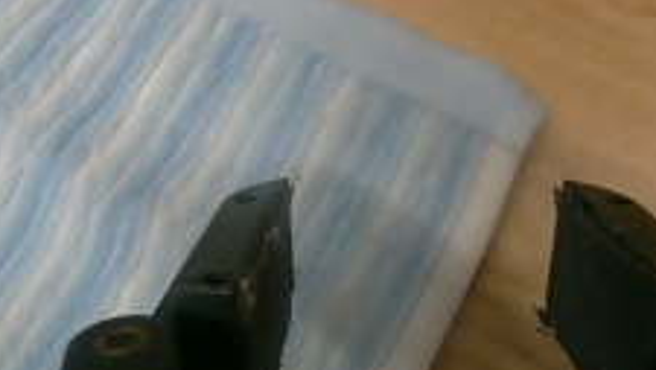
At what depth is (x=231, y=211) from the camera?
9.0 centimetres

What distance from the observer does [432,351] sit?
12.1cm

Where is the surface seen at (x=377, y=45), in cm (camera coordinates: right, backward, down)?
(1.1, -13.7, -3.0)

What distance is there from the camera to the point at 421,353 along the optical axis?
0.396ft

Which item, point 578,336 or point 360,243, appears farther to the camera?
point 360,243

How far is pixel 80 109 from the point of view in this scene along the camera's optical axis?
0.462 feet

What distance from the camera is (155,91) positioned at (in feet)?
0.46

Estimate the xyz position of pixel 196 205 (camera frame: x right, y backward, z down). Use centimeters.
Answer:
(-2.7, -13.3, 0.4)

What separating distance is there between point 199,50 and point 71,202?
0.139ft

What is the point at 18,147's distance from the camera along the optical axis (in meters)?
0.14

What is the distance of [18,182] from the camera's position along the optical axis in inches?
5.45

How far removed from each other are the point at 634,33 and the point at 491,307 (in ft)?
0.22

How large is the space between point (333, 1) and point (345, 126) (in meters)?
0.03

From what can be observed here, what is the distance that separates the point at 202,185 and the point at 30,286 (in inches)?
1.61

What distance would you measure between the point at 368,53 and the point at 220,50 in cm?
3.3

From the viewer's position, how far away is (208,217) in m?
0.13

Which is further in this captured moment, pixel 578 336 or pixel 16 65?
pixel 16 65

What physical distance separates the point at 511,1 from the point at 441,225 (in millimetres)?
52

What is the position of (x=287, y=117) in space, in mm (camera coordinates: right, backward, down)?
(-8, -135, -14)

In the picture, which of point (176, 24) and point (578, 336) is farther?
point (176, 24)

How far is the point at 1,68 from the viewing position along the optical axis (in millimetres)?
146
